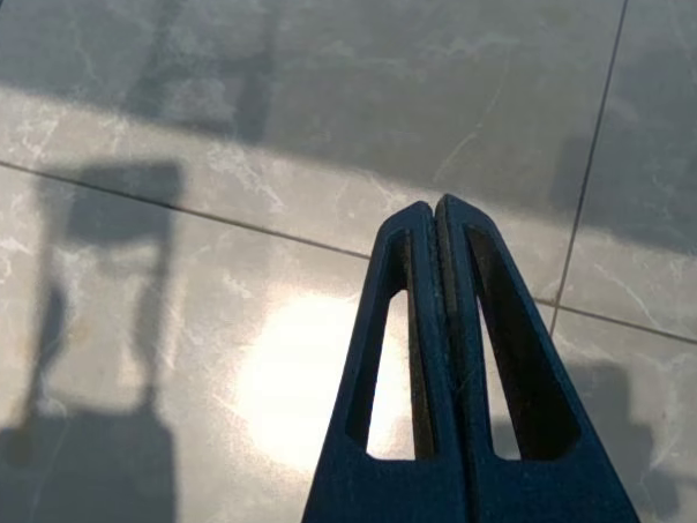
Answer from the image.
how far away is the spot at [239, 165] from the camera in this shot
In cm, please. 68.5 centimetres
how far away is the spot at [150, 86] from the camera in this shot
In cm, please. 70.6 centimetres
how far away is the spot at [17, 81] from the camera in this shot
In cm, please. 71.9 centimetres
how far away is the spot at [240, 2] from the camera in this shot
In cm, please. 71.3 centimetres
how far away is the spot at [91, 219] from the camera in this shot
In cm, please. 68.9 centimetres
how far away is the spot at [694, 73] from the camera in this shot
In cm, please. 65.9 centimetres
